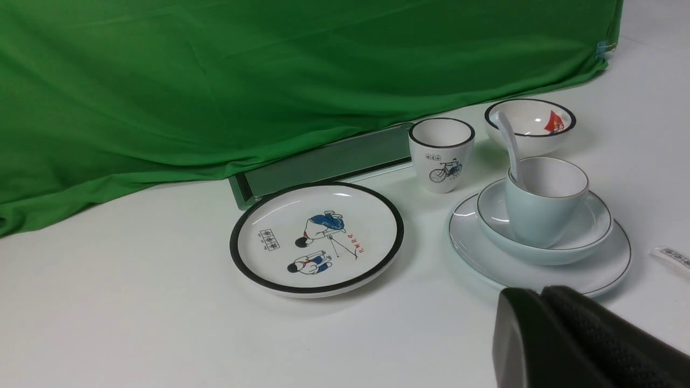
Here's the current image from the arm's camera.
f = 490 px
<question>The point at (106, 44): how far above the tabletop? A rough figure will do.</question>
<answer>It's 19 cm up.</answer>
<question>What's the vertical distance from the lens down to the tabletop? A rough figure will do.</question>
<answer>The camera is at 35 cm.</answer>
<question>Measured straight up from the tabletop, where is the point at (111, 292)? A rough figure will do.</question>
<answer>Its height is 0 cm.</answer>
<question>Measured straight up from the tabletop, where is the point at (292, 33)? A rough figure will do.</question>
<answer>It's 16 cm up.</answer>
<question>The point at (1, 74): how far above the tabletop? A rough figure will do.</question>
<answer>It's 18 cm up.</answer>
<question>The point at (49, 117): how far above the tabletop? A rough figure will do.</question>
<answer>Its height is 12 cm.</answer>
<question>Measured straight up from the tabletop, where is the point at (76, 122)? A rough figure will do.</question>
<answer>It's 10 cm up.</answer>
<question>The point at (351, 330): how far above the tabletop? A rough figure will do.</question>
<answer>Its height is 0 cm.</answer>
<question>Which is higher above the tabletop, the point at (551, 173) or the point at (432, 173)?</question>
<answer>The point at (551, 173) is higher.</answer>
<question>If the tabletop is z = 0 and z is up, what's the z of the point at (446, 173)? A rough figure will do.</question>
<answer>Its height is 4 cm.</answer>
